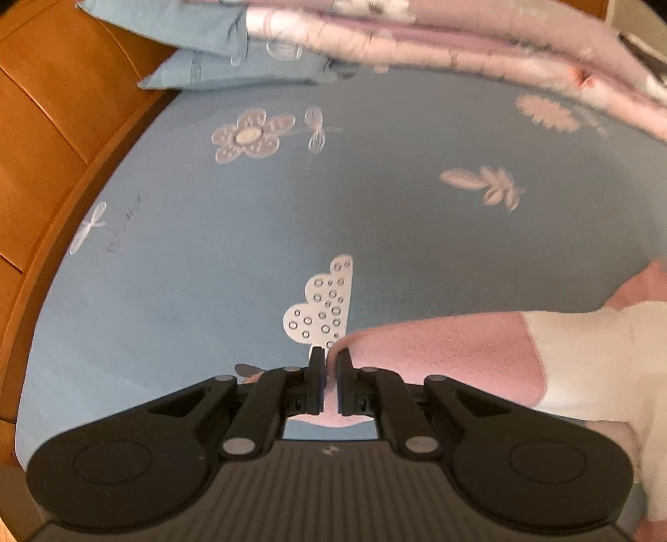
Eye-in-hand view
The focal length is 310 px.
quick check: the point at (151, 270) or the point at (420, 82) closer to cam?
A. the point at (420, 82) B. the point at (151, 270)
B.
quick check: the point at (164, 125) or the point at (181, 284) closer to cam?
A. the point at (164, 125) B. the point at (181, 284)
B.
quick check: the point at (465, 259) or the point at (264, 76) closer to cam?
A. the point at (465, 259) B. the point at (264, 76)
A.
